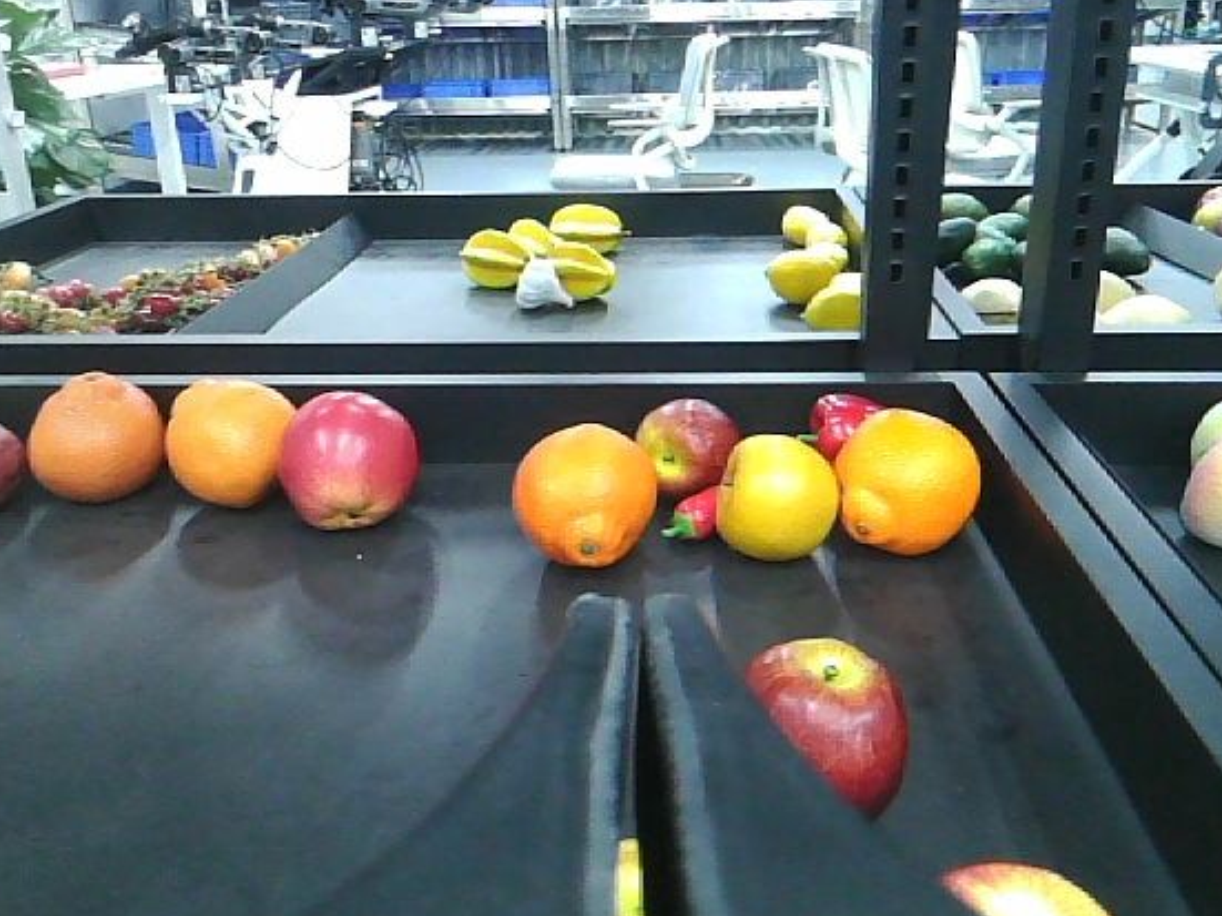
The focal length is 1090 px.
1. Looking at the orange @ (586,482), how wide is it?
91 millimetres
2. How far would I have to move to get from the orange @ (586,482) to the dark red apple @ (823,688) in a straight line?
258 millimetres
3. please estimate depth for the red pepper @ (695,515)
740 millimetres
